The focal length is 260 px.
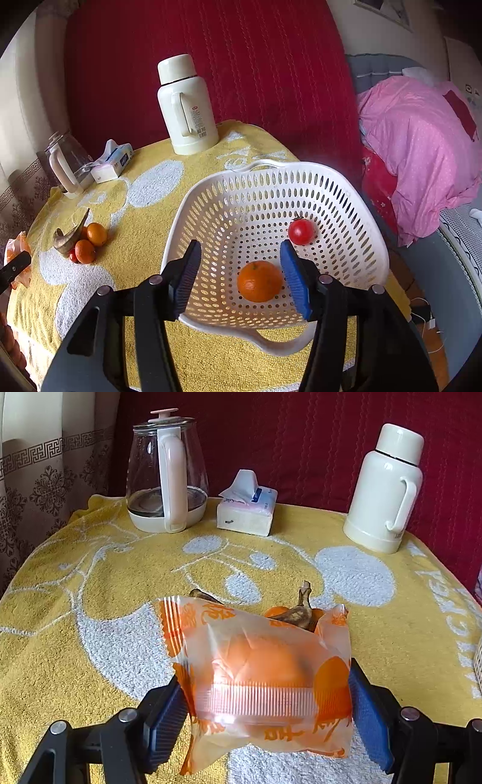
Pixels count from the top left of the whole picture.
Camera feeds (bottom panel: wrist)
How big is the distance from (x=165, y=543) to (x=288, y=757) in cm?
33.4

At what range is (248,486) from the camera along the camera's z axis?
463 millimetres

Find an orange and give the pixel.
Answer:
[278, 611]

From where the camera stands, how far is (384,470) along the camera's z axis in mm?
365

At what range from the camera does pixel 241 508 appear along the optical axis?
0.414 meters

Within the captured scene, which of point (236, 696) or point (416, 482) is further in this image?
point (416, 482)

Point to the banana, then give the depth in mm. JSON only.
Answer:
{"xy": [300, 613], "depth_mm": 221}

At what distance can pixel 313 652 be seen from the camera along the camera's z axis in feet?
0.302

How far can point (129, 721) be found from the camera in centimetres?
7.1

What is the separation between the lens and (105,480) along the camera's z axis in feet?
2.825

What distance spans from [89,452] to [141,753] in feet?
3.079

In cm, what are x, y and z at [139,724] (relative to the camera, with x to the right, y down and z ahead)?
(-3.4, 4.4, 7.2)

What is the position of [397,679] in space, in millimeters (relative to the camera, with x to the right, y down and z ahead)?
(160, 95, 220)

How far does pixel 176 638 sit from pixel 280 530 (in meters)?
0.390

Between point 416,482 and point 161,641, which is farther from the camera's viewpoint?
point 416,482

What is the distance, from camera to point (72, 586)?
0.944 feet

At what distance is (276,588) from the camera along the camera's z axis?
32.2 cm

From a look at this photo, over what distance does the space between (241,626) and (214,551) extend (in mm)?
290

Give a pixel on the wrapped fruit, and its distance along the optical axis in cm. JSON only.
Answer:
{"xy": [263, 680], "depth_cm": 8.5}

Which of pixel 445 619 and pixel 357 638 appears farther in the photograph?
pixel 445 619
